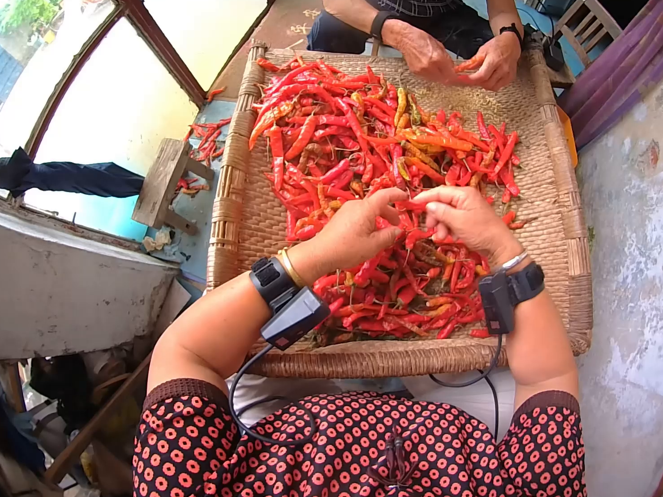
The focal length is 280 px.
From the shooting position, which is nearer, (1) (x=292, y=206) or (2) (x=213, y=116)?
(1) (x=292, y=206)

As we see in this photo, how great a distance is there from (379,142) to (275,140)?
0.167 m

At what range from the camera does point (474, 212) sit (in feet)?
0.900

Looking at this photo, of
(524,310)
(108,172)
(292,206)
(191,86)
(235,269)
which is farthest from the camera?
(191,86)

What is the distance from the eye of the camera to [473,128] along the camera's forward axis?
1.474ft

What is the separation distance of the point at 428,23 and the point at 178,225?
0.963m

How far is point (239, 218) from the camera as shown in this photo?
1.262 feet

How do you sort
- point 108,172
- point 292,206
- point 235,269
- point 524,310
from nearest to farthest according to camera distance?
point 524,310, point 235,269, point 292,206, point 108,172

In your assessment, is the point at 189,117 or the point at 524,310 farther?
the point at 189,117

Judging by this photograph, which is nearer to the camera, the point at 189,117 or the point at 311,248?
the point at 311,248

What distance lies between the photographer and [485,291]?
249 millimetres

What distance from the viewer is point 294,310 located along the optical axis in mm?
260

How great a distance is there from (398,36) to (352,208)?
350 millimetres

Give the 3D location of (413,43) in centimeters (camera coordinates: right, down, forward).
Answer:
(14.0, -35.1, 36.2)

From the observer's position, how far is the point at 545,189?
379mm

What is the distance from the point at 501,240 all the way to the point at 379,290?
0.199 metres

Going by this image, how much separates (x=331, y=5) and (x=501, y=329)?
0.640m

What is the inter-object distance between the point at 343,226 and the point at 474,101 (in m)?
0.419

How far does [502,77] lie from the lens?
34.2 cm

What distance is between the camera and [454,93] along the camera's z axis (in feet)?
1.495

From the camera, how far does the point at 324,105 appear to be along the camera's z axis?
41.1cm

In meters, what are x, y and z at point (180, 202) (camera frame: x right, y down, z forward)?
(-0.549, -0.159, 0.887)

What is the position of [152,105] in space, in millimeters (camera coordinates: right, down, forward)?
(-598, -462, 677)
